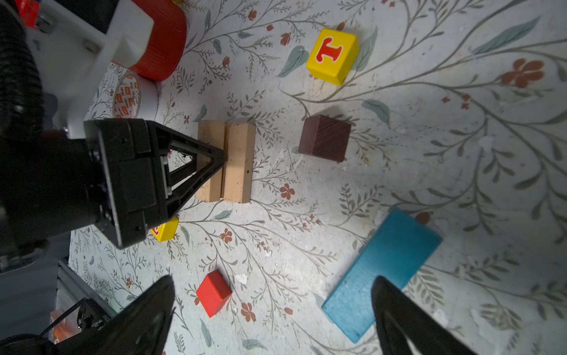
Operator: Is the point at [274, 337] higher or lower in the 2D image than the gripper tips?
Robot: The point at [274, 337] is lower in the 2D image.
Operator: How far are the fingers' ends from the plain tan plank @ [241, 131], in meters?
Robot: Close to 0.141 m.
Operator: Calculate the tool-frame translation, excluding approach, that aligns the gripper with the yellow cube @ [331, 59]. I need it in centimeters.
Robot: The in-plane displacement from the gripper axis to the yellow cube @ [331, 59] amounts to 4.6 cm to the right and 9.2 cm up.
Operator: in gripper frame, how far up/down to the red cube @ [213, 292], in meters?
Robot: The gripper's vertical error to the red cube @ [213, 292], expressed in its own frame, is 0.110 m down.
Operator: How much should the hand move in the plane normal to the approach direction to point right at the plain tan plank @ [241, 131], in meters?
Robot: It's 0.030 m to the left and 0.034 m up in the gripper's frame.
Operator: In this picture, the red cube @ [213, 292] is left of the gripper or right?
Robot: From what I can see, left.
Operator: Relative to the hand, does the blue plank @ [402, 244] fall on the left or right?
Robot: I'm going with right.
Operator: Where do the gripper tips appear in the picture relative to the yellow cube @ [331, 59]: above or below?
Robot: The gripper tips appear below the yellow cube @ [331, 59] in the picture.
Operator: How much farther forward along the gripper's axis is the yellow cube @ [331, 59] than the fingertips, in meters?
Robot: Looks like 0.107 m.
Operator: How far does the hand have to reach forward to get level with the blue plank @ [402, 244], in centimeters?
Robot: Roughly 3.1 cm.
